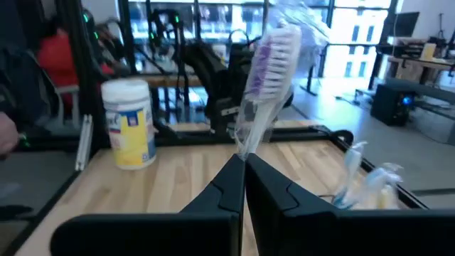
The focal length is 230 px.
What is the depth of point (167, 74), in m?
1.716
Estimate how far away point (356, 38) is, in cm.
463.2
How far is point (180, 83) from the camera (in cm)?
165.3
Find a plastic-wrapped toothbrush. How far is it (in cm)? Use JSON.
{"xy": [267, 92], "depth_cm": 10.8}
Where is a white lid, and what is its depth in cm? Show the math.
Pixel: (121, 89)
Opposite edges: (102, 90), (148, 90)
Apparent size = 148 - 102 = 46 px
True size: about 10.1 cm
Distance from the camera = focal length * true size / apparent size = 230 * 10.1 / 46 = 50.5 cm
